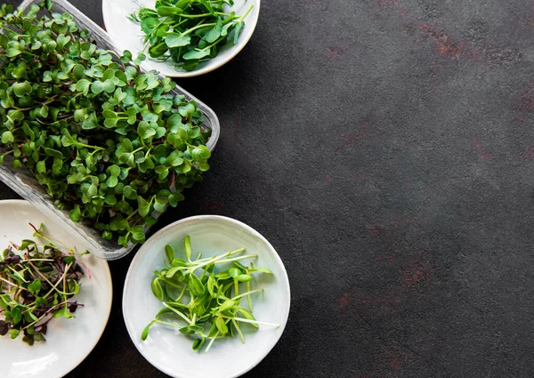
> How far do you reckon the thin white stem @ (251,321) is from pixel (384,15)? Give it in centimetres.
Approx. 25.9 centimeters.
> depth from camera for pixel (339,89)
Give it in centimetres.
Approx. 60.6 centimeters.
> Find the distance between the thin white stem @ (251,321) and the camera. Give it in centimetres.
Approx. 54.8 centimeters.
> pixel (133,156) further from lens than pixel (384,15)
Return a boolean.
False
> Where along the depth axis is pixel (283,199), counting from the camera? Give it in centimetres.
Approx. 60.2 centimeters.
> I want to know how far pixel (339,89) is from pixel (283,199). Give it in centimetres.
Approx. 9.7 centimeters.
